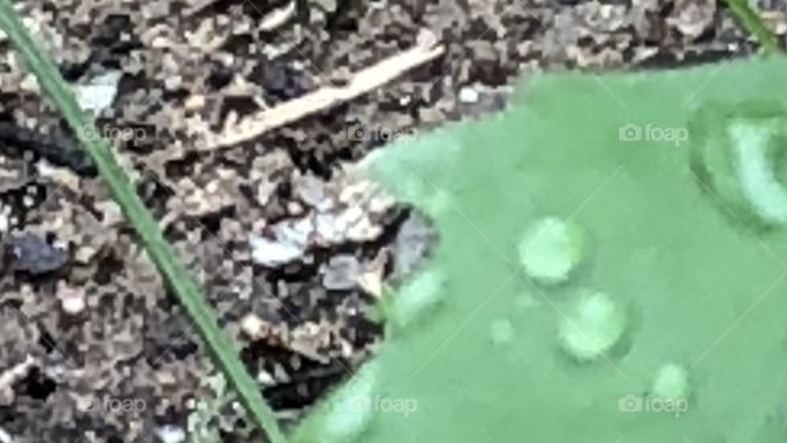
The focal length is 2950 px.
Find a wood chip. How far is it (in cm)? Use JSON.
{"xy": [325, 96], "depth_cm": 18.4}
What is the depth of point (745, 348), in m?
0.103
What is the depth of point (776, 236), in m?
0.103
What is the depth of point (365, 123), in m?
0.183
